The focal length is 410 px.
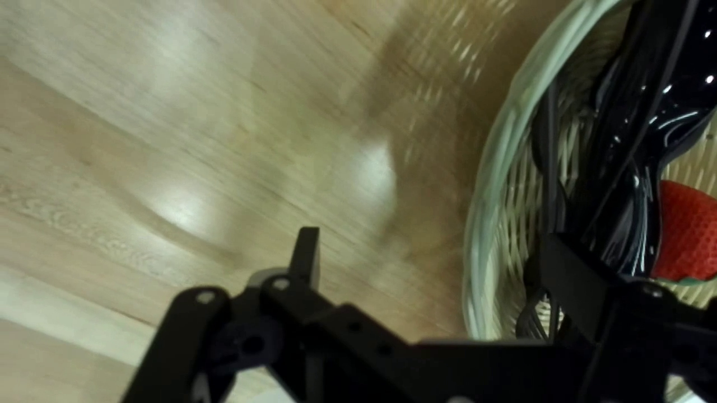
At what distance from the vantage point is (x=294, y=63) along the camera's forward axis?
0.155 metres

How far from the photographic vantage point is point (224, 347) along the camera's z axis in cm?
10.4

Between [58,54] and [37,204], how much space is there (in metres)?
0.059

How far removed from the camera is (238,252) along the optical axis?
18.6 cm

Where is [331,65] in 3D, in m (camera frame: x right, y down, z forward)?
(-0.011, -0.052, 0.158)

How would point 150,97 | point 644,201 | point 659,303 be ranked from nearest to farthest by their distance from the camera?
1. point 659,303
2. point 150,97
3. point 644,201

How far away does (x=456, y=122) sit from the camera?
0.179 m

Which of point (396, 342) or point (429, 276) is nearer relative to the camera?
point (396, 342)

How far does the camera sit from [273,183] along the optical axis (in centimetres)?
17.5

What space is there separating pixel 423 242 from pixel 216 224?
98 millimetres

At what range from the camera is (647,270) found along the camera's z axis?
0.183 metres

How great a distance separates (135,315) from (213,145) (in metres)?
0.091

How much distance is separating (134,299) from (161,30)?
4.60 inches

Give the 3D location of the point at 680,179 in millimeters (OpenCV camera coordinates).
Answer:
(170, -11, 218)

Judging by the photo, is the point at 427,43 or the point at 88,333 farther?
the point at 88,333

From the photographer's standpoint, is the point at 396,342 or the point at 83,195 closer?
the point at 396,342

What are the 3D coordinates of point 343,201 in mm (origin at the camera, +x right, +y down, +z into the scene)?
(-7, 0, 185)

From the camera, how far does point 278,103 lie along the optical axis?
0.161 m

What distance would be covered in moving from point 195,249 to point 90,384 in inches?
3.65

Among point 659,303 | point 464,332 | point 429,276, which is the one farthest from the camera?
point 464,332

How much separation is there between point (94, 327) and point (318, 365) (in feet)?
0.483

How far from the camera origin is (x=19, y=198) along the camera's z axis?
15.8cm

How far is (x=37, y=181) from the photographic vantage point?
0.156m
